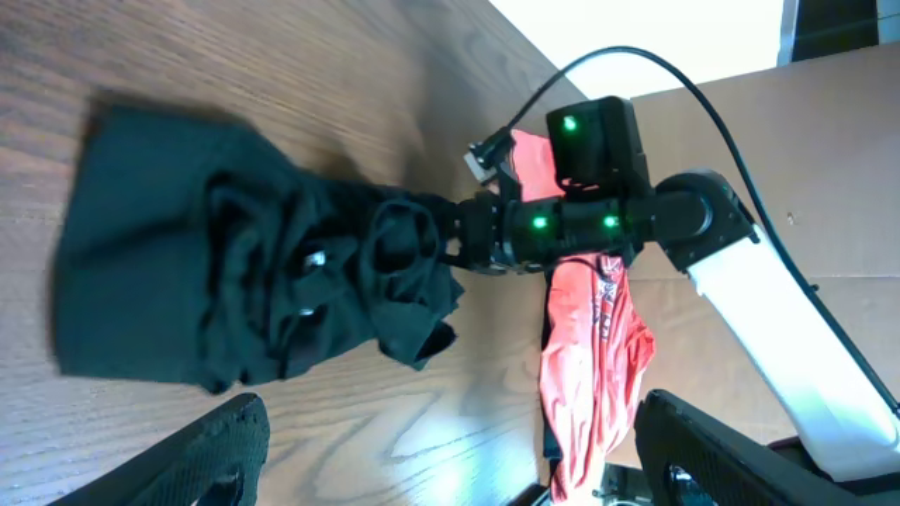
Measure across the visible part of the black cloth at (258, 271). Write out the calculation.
True size ≈ 17.1 cm
Edges: (245, 382), (273, 146)
Size in pixels = sqrt((273 - 245)^2 + (382 - 146)^2) = 238 px
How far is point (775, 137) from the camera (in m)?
0.870
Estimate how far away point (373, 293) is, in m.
0.363
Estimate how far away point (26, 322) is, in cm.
23.2
